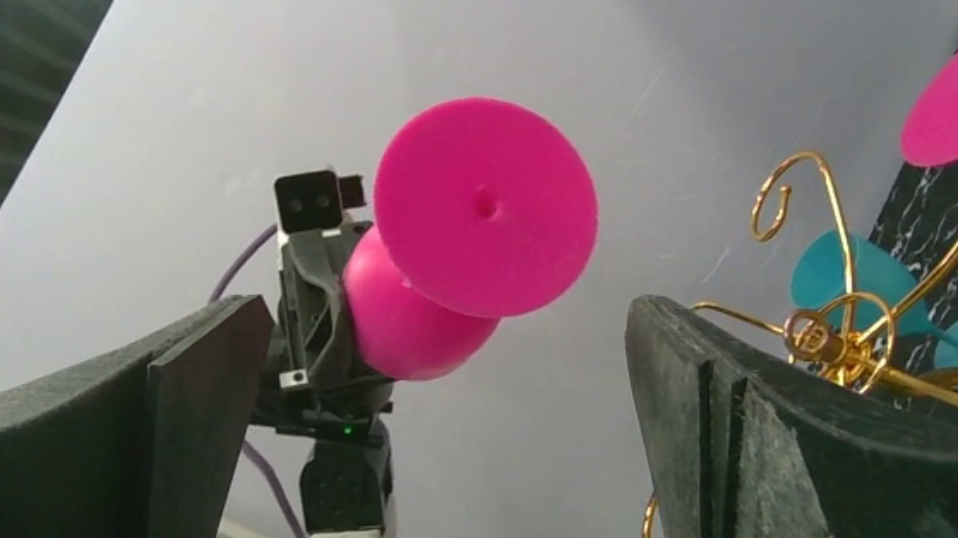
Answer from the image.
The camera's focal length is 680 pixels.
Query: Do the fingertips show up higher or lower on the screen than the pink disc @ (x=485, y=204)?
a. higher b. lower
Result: b
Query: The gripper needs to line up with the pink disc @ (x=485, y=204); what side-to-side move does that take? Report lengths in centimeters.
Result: right: 1.2 centimeters
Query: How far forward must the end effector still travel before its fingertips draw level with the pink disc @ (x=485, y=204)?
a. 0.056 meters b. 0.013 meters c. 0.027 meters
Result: a
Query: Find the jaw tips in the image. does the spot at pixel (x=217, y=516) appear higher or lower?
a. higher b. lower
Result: b
